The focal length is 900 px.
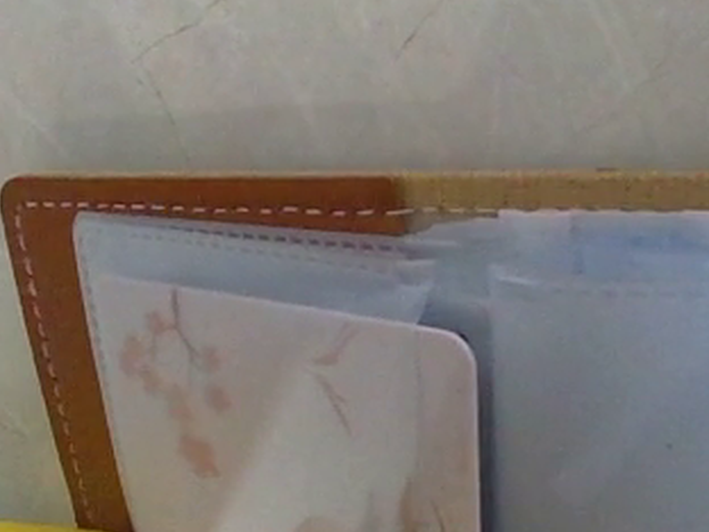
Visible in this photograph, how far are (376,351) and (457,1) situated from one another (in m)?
0.041

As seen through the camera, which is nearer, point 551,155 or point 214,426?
point 551,155

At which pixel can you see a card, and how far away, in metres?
(337, 478), 0.116 metres

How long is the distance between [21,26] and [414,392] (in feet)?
0.228

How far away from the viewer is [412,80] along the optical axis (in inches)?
3.80

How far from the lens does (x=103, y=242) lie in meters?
0.112

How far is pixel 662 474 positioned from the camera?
102 millimetres

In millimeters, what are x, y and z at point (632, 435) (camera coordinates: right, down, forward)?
(33, 20, 103)

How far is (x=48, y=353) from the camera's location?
0.120 metres

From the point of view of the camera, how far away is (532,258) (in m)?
0.103

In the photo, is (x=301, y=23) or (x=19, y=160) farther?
(x=19, y=160)

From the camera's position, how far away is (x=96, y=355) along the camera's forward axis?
0.382 feet

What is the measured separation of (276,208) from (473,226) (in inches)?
0.92

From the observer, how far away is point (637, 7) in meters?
0.085

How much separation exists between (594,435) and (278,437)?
41 mm

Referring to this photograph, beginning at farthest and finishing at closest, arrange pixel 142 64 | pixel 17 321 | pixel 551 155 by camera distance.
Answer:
1. pixel 17 321
2. pixel 142 64
3. pixel 551 155

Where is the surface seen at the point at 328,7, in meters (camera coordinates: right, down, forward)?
(-0.003, -0.028, 0.099)

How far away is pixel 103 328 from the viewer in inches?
4.53
